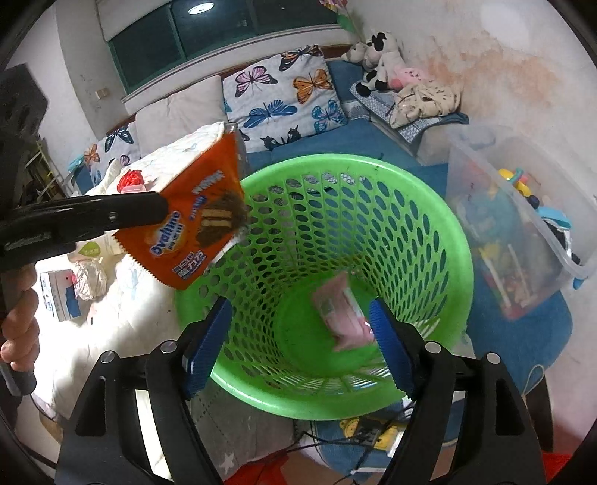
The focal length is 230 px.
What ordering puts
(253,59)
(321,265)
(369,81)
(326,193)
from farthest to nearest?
(253,59)
(369,81)
(321,265)
(326,193)

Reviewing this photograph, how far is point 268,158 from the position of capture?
1.000 meters

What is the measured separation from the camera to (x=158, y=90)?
1.404 meters

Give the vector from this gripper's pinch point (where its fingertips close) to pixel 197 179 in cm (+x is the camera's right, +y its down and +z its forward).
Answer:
(-6.9, -7.7, 1.0)

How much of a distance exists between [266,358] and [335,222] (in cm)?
20.8

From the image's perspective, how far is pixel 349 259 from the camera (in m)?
0.379

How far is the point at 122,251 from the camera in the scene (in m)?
0.233

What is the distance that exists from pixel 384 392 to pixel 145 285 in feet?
0.774

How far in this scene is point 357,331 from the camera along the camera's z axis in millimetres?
333

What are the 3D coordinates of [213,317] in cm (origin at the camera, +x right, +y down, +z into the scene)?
(-3.8, 3.4, 9.3)

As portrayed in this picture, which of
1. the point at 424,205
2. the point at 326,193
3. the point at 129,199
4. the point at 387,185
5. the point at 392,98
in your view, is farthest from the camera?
the point at 392,98

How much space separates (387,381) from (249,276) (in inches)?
8.87

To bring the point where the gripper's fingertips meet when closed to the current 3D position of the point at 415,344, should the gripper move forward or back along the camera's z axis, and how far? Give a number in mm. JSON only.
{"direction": "back", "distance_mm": 57}

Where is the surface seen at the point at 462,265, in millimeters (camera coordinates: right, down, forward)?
(132, 20, 153)

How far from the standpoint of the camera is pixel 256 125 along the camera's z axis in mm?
1012

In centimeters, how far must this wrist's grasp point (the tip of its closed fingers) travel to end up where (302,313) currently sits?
27.7

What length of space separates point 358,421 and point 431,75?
1.182 metres

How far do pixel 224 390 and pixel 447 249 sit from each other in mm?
246

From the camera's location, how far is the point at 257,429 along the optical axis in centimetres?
20.7

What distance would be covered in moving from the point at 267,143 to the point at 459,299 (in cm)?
108.5

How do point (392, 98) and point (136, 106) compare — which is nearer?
point (392, 98)

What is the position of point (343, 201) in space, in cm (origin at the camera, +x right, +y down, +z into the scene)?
(5.7, -5.2, 30.1)

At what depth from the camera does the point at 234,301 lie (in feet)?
0.860

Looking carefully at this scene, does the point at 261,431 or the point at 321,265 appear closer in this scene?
the point at 261,431

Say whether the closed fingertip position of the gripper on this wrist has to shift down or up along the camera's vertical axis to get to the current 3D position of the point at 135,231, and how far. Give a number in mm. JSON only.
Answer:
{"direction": "up", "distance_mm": 42}

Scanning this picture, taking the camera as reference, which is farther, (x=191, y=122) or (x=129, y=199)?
(x=191, y=122)

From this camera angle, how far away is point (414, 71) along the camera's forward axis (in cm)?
70.7
